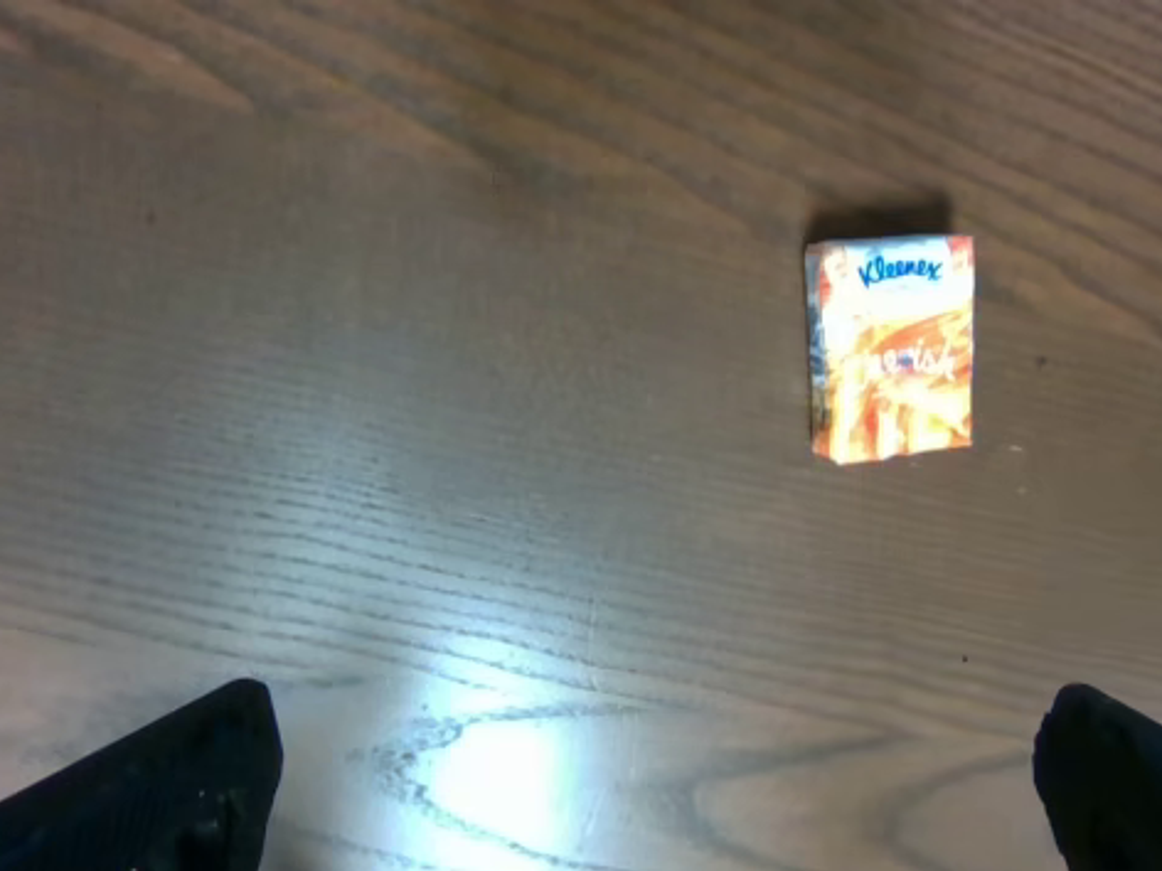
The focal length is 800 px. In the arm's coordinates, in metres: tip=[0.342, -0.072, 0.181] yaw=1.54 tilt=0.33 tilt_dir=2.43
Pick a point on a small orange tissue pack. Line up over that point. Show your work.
Small orange tissue pack: pixel (889, 286)
Spot straight below the gripper: (531, 434)
Offset right in the image ~ 0.114 m
Offset up in the image ~ 0.053 m
Image right, in the arm's axes = (cos(yaw), sin(yaw)) = (cos(1.54), sin(1.54)) = (0.031, 1.000)
Image up, in the arm's axes = (-sin(yaw), cos(yaw)) = (-1.000, 0.031)
Move = offset right * image right + offset up * image up = 0.114 * (0.031, 1.000) + 0.053 * (-1.000, 0.031) = (-0.049, 0.116) m
New position = tip + move = (0.342, -0.072) + (-0.049, 0.116) = (0.293, 0.044) m
Length of the move = sqrt((-0.049)**2 + 0.116**2) = 0.126 m
Lined up before moving (within 0.02 m)? 0.126 >= 0.02, so no
